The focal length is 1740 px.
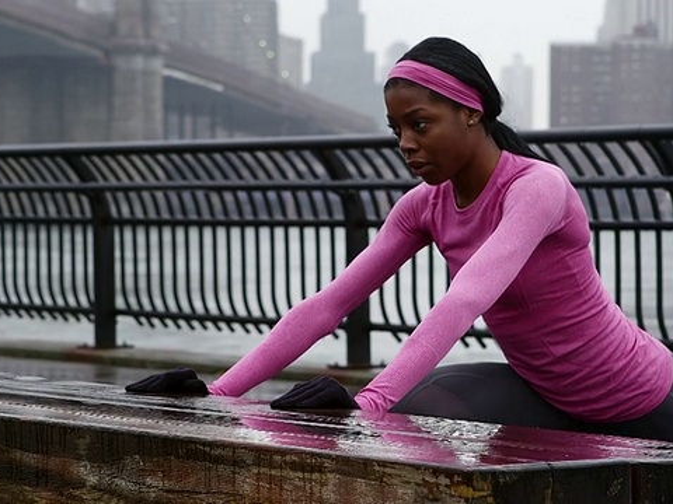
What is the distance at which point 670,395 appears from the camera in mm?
3263

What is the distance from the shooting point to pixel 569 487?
6.30 feet

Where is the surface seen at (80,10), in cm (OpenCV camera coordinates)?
(-1104, -1043, 7520)

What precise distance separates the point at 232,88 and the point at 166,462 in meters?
74.8

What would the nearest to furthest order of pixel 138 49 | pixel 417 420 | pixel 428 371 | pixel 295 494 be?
1. pixel 295 494
2. pixel 417 420
3. pixel 428 371
4. pixel 138 49

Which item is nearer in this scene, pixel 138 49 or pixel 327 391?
pixel 327 391

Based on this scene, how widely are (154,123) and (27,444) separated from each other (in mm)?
74350

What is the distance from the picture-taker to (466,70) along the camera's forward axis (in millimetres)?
3109

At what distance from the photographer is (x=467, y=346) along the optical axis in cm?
822

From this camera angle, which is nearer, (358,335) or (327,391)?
(327,391)

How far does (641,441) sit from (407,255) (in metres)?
1.24

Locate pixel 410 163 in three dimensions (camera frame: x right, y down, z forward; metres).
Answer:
(0.13, -0.16, 3.11)

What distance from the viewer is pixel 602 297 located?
323 cm

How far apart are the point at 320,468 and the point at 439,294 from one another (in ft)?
33.7

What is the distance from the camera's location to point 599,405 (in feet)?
10.6

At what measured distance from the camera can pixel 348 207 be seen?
7.93 metres

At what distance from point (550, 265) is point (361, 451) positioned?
120 cm

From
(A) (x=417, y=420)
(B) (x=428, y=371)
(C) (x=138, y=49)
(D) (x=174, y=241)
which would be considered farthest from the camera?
(C) (x=138, y=49)

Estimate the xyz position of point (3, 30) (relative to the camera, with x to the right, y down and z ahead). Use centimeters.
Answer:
(-1285, -857, 6726)

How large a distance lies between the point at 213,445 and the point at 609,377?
47.6 inches

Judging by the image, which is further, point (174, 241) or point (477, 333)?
point (174, 241)

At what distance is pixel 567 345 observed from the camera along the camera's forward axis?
321 cm

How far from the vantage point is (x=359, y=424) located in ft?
8.11
